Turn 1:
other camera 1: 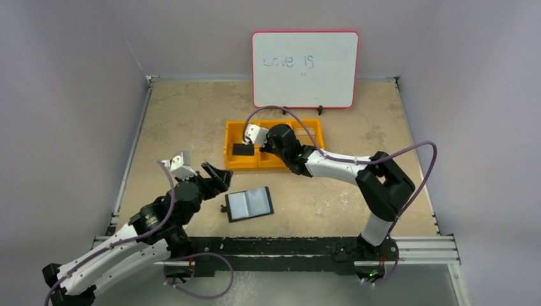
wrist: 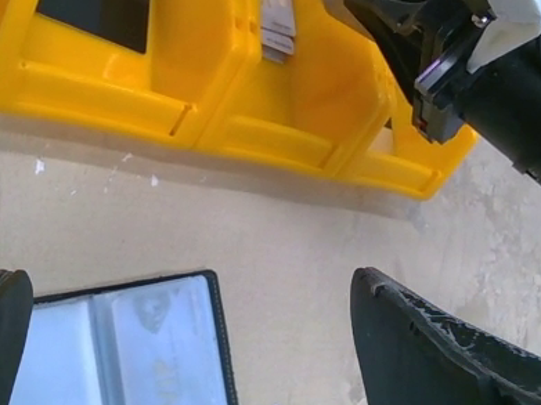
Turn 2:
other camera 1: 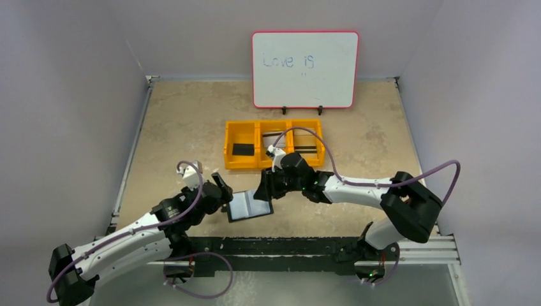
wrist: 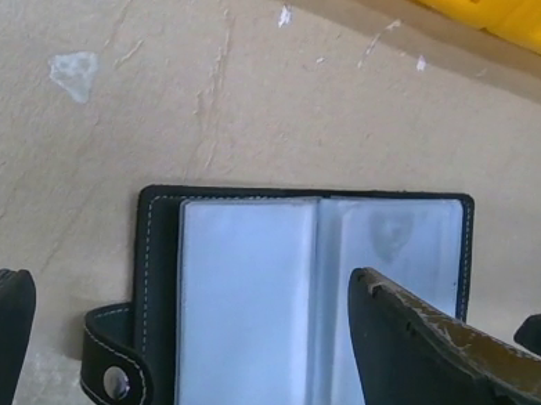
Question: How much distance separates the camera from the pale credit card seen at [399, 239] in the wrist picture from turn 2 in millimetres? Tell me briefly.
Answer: Roughly 254 millimetres from the viewpoint.

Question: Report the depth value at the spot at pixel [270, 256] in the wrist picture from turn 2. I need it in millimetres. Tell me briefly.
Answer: About 225 millimetres.

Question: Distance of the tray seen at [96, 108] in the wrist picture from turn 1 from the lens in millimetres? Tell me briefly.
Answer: Close to 290 millimetres.

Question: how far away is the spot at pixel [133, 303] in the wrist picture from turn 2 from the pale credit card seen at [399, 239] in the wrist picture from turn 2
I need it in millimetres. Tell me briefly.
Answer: They're about 113 millimetres apart.

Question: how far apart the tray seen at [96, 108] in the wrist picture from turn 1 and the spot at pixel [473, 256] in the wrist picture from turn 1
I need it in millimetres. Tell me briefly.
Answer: Close to 424 millimetres.

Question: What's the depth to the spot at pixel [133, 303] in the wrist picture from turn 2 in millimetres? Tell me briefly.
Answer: Roughly 207 millimetres from the viewpoint.

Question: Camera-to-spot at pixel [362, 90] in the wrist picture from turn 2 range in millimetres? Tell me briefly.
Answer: 252 millimetres or so.

